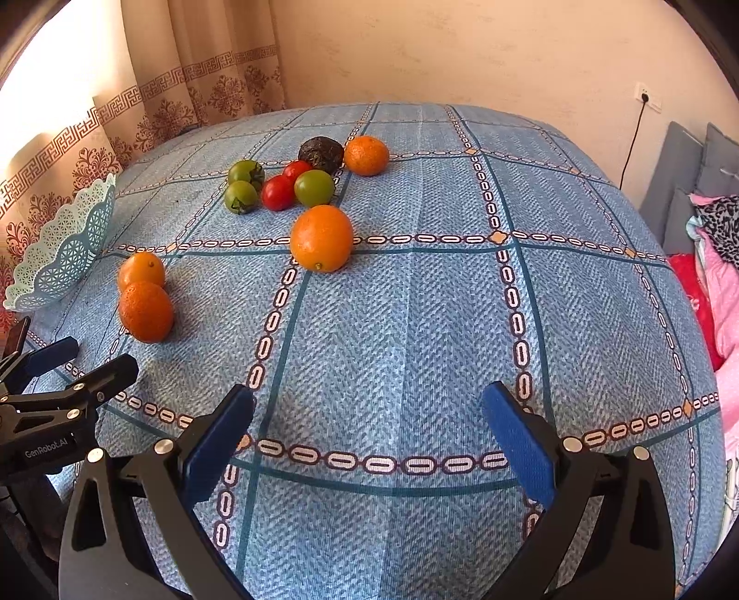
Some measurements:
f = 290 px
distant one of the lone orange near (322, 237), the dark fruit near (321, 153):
dark fruit
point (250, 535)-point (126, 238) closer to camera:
point (250, 535)
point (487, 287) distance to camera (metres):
0.14
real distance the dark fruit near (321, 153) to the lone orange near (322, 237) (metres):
0.12
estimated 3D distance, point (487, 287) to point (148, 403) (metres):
0.20
